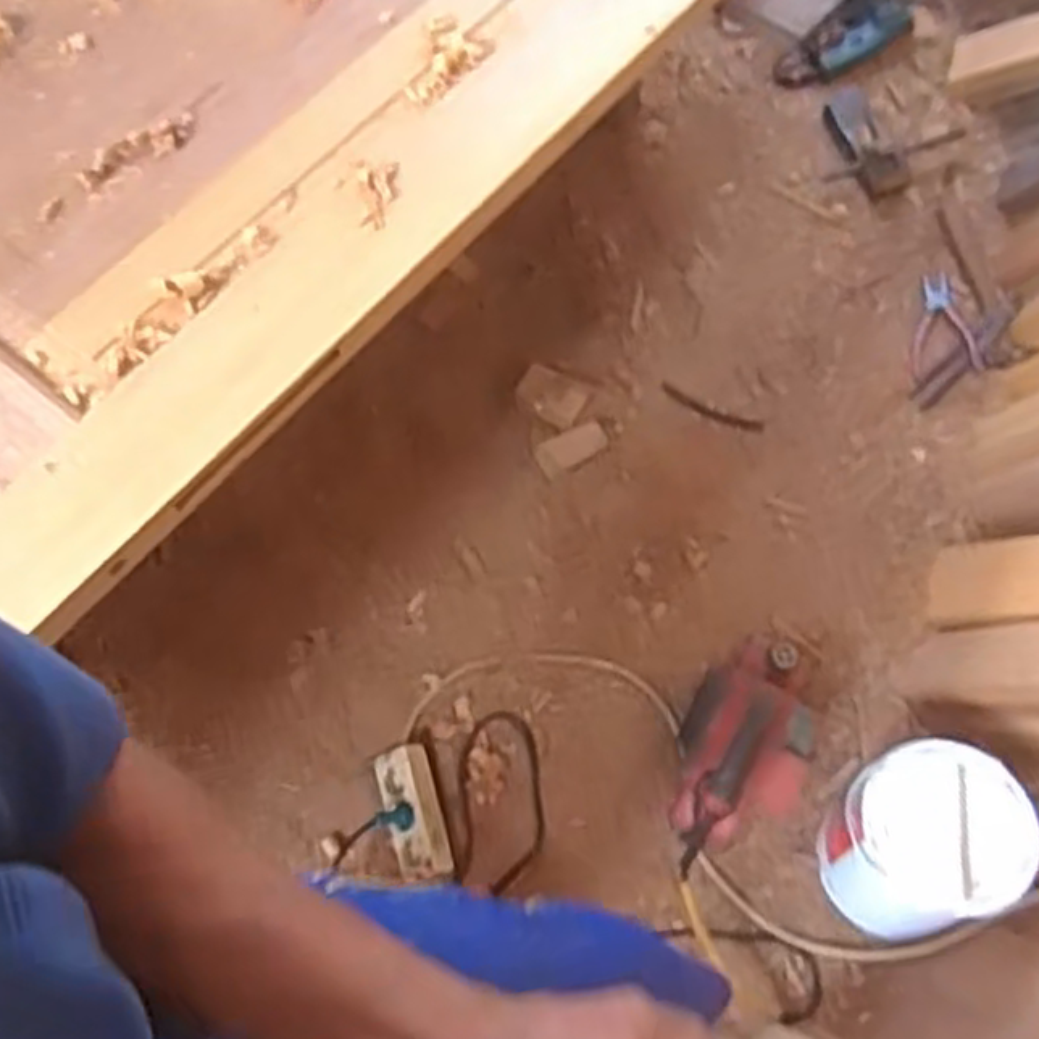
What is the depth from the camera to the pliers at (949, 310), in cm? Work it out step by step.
Edge pixels: (922, 276), (921, 378)
Physical size parallel to the image plane ≈ 14.8 cm
Apparent size = sqrt((922 - 921)^2 + (378 - 276)^2) = 102 px
Focal length ≈ 1100 px
Distance = focal length * physical size / apparent size = 1100 * 14.8 / 102 = 159.6 cm
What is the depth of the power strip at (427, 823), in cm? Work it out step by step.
Edge pixels: (396, 746), (429, 881)
Physical size parallel to the image plane ≈ 16.8 cm
Apparent size = sqrt((429 - 396)^2 + (881 - 746)^2) = 139 px
Distance = focal length * physical size / apparent size = 1100 * 16.8 / 139 = 132.9 cm
